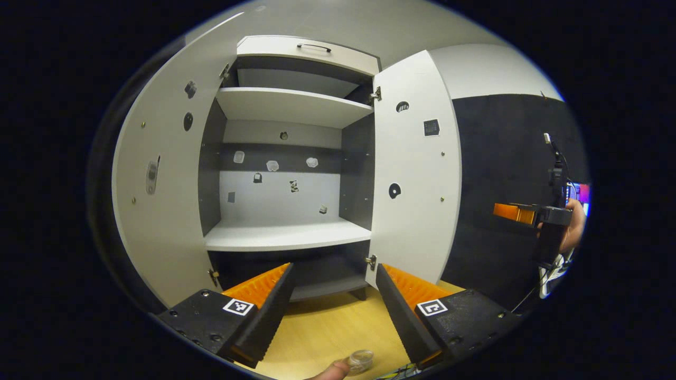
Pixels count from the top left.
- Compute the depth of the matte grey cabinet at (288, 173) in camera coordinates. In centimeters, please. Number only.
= 61.9
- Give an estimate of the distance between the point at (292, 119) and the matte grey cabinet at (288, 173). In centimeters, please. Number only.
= 24.1
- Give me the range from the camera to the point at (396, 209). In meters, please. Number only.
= 0.382
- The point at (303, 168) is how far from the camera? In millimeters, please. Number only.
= 644
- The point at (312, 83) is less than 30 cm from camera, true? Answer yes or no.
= no
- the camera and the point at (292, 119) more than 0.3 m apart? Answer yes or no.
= yes
